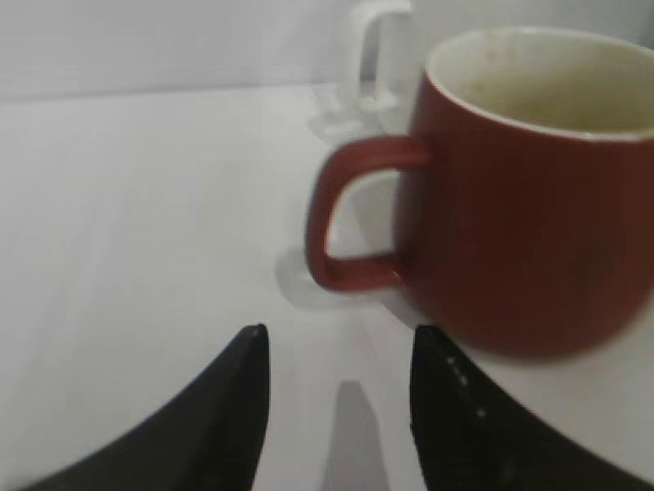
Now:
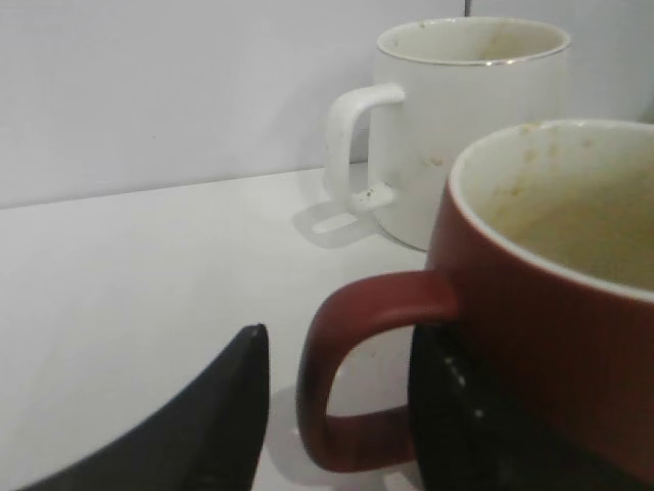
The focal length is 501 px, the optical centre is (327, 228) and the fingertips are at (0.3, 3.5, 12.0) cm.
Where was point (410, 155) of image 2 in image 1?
[413, 63]
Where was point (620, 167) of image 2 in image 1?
[565, 68]
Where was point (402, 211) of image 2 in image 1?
[402, 115]
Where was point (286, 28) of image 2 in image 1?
out of view
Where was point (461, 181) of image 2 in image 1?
[436, 68]
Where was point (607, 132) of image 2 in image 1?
[552, 39]
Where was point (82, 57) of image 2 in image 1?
out of view
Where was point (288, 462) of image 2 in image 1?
[297, 295]
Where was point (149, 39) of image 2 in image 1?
out of view
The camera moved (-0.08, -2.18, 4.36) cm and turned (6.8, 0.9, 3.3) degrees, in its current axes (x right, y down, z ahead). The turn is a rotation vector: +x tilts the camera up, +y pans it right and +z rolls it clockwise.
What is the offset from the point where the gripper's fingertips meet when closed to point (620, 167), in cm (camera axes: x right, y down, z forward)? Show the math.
Match in image 1: (565, 68)
Lens distortion: small
With the camera's turn undone = (565, 68) rotated by (-6.8, -0.9, -3.3) degrees = (541, 120)
Parallax in x = 541 − 620 = -79 px
Pixels from centre = 541 − 327 = 214 px
Depth = (focal length × move right − pixels from centre × move ahead) ÷ parallax = (501 × (-0.08) − 214 × 4.36) ÷ (-79) = (-40.08 − 933.04) ÷ (-79) = -973.12 ÷ (-79) = 12.3 cm
Right of the camera = (x − centre x) × depth ÷ focal length = (620 − 327) × 12.3 ÷ 501 = 7.2 cm
Down from the camera = (y − centre y) × depth ÷ focal length = (167 − 228) × 12.3 ÷ 501 = -1.5 cm
From the fingertips = (right, down, depth) − fingertips = (7.2, -1.5, 12.3) − (0.3, 3.5, 12.0) = (6.9, -5.0, 0.3) cm
Would the fingertips close on that exact spot? no
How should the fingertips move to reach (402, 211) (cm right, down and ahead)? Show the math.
Match in image 1: (402, 115)
Lens distortion: small
With the camera's turn undone = (402, 115) rotated by (-6.8, -0.9, -3.3) degrees = (388, 172)
Parallax in y = 172 − 211 = -39 px
Pixels from centre = 172 − 228 = -56 px
Depth = (focal length × move down − pixels from centre × move ahead) ÷ parallax = (501 × (-2.18) − (-56) × 4.36) ÷ (-39) = (-1092.18 − (-244.16)) ÷ (-39) = -848.02 ÷ (-39) = 21.7 cm
Right of the camera = (x − centre x) × depth ÷ focal length = (402 − 327) × 21.7 ÷ 501 = 3.2 cm
Down from the camera = (y − centre y) × depth ÷ focal length = (211 − 228) × 21.7 ÷ 501 = -0.7 cm
From the fingertips = (right, down, depth) − fingertips = (3.2, -0.7, 21.7) − (0.3, 3.5, 12.0) = (2.9, -4.2, 9.7) cm
Would the fingertips close on that exact spot? no
